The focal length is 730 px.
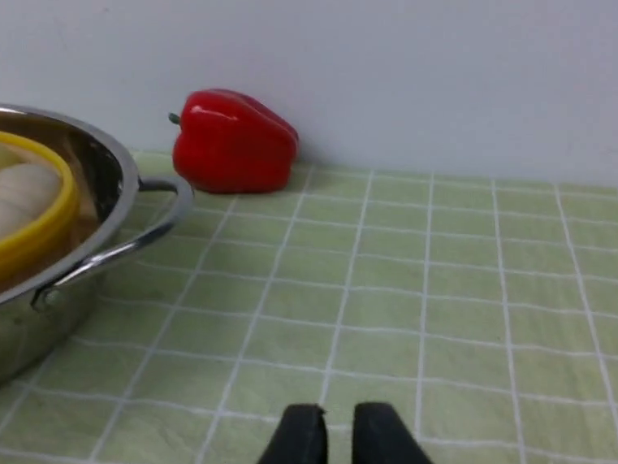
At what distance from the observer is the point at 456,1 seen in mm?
502

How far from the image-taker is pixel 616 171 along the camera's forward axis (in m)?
0.550

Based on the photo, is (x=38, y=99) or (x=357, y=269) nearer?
(x=357, y=269)

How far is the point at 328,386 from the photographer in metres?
0.365

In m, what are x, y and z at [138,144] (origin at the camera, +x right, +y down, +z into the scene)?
(-0.139, -0.071, 0.607)

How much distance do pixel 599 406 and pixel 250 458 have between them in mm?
169

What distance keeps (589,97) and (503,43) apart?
7.3 centimetres

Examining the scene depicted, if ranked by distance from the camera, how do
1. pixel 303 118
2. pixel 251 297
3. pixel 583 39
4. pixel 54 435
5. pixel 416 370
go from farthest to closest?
pixel 303 118 > pixel 583 39 > pixel 251 297 > pixel 416 370 > pixel 54 435

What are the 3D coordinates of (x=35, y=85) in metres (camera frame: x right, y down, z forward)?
(-0.217, -0.115, 0.594)

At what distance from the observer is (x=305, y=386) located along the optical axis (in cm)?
36.5

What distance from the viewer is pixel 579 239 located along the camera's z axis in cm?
49.0

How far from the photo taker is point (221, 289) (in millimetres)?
441

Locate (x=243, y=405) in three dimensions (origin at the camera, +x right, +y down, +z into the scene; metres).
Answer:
(-0.032, 0.084, 0.353)

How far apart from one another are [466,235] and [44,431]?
291 millimetres

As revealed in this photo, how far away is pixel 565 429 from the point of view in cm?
33.8

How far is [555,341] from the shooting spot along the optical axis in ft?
1.295

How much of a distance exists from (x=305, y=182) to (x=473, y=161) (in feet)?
0.423

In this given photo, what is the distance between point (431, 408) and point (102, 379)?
16.4 cm

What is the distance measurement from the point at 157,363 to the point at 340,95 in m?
0.263

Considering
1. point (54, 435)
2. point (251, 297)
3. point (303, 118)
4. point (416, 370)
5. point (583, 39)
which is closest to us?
point (54, 435)

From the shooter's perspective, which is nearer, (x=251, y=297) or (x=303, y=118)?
(x=251, y=297)

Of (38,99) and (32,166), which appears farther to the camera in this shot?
(38,99)

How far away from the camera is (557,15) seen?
19.53 inches
